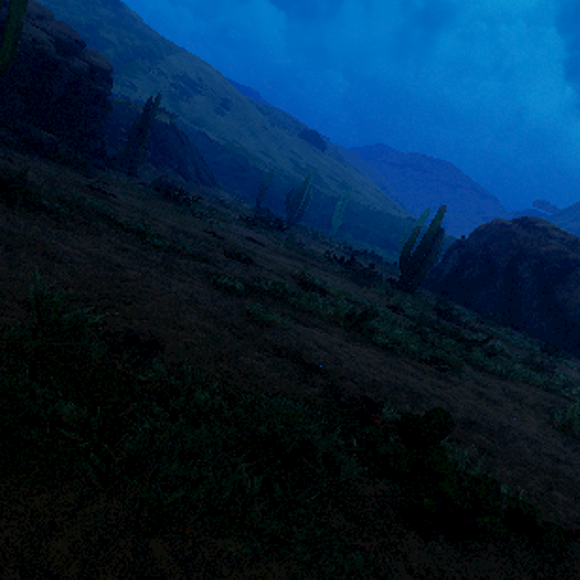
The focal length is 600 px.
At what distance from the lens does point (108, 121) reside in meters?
35.9

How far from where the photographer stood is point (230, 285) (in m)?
8.79

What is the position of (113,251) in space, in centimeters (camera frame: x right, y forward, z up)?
(-242, 805, 53)

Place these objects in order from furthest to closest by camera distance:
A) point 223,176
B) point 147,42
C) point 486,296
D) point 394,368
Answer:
point 147,42, point 223,176, point 486,296, point 394,368

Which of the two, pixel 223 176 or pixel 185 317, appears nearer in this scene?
pixel 185 317

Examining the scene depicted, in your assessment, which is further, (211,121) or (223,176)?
(211,121)

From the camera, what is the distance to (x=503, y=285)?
2788 cm

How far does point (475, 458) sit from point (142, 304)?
344 centimetres

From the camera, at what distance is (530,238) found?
2897cm

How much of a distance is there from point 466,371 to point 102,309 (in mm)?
7045

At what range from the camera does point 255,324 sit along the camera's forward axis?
715cm

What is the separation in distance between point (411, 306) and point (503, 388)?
6316mm

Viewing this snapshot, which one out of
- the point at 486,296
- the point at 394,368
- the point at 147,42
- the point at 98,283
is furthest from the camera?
the point at 147,42

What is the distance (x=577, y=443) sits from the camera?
8.32 meters

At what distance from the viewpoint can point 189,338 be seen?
18.0 ft

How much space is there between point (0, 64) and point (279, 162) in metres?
69.1

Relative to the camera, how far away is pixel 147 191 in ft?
66.0

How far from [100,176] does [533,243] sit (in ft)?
63.4

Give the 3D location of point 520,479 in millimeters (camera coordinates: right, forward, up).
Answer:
(2010, 5642, -1696)

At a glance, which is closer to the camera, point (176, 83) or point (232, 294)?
point (232, 294)

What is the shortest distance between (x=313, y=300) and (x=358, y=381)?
4310 mm

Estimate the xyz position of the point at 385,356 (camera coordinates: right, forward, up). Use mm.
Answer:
(1282, 8704, -951)

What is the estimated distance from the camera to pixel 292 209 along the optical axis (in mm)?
42519
